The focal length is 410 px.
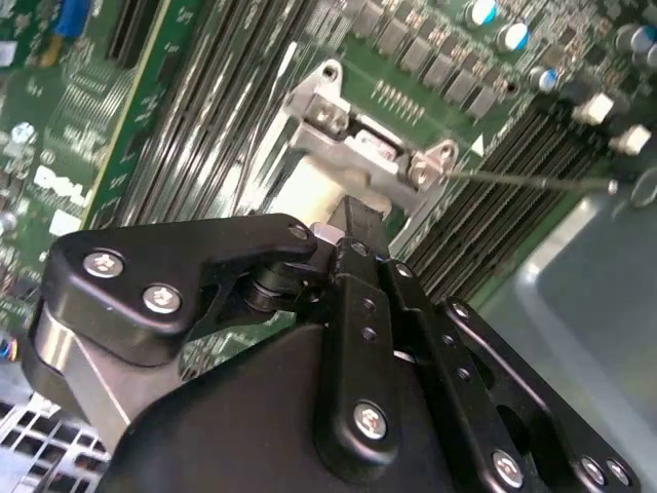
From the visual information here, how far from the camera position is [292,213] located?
6.74 inches

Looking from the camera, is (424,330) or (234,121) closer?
(424,330)

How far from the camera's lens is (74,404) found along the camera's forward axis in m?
0.076

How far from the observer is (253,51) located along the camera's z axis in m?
0.149

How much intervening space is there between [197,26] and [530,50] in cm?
12.2

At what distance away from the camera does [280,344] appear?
80 mm

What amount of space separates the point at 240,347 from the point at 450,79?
6.34 inches

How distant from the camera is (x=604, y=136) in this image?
0.492ft

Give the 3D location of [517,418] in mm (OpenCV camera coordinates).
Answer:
(46, 42, 96)

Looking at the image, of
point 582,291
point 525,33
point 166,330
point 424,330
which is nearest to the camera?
point 166,330

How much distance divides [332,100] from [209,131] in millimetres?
50

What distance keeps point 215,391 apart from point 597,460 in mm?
79

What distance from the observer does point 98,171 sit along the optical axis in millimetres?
171

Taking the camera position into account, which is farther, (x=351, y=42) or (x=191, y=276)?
(x=351, y=42)

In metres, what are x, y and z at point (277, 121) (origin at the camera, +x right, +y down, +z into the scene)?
(-0.019, -0.048, 0.160)

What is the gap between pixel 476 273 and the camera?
0.629ft

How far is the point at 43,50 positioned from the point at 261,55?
74mm

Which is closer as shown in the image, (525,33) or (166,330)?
(166,330)

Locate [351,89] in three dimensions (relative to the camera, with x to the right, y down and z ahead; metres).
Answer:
(0.009, -0.060, 0.156)

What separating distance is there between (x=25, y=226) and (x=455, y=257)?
0.197 m

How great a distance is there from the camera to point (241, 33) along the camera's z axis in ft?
0.480

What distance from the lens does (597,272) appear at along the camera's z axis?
0.517 ft

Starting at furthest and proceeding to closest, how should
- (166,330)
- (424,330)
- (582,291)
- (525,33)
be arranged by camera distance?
1. (582,291)
2. (525,33)
3. (424,330)
4. (166,330)
